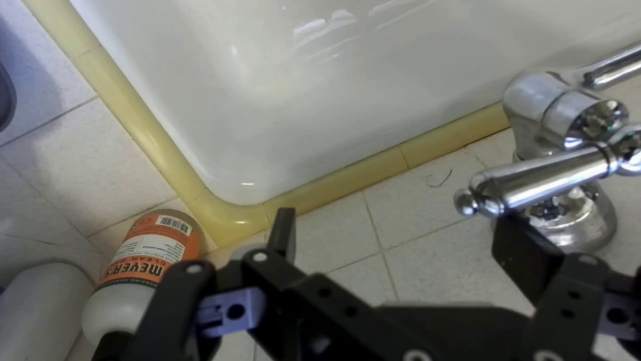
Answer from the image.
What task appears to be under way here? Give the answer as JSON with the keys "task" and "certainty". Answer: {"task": "reaching toward the chrome faucet, perhaps to turn a handle", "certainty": "low"}
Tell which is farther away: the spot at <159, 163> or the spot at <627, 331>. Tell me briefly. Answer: The spot at <159, 163> is more distant.
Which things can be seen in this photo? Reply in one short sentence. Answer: A white sink with yellow edge tiles, a chrome faucet, pale counter tiles, a Meyer's Clean bottle, another white object and black gripper parts are in view.
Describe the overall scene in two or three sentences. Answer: The camera looks down at the corner of a glossy white basin bordered by yellow tiles and set in a pale tiled counter. A chrome faucet with lever handles stands on the right, and a white bottle with an orange label is at the lower left. The black jaws of a gripper reach in from the bottom and right edges.
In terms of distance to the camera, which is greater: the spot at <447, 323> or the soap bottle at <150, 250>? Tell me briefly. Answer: That would be the soap bottle at <150, 250>.
